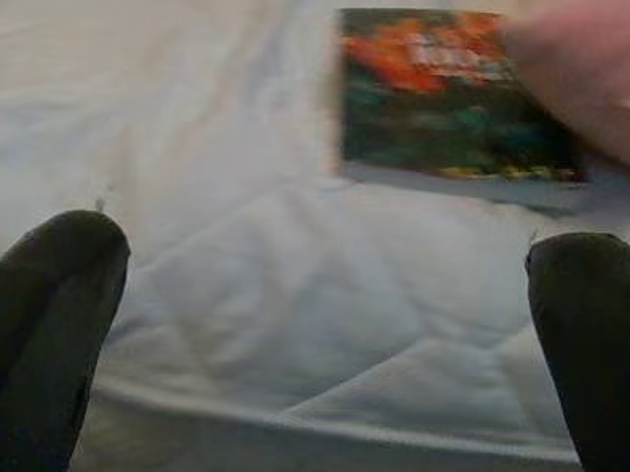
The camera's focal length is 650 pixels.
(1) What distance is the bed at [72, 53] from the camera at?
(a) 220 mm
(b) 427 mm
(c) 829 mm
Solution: b
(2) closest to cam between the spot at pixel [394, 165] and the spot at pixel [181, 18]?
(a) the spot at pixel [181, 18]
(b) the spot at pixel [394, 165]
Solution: b
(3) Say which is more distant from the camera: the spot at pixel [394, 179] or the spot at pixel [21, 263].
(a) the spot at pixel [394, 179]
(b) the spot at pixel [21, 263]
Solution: a
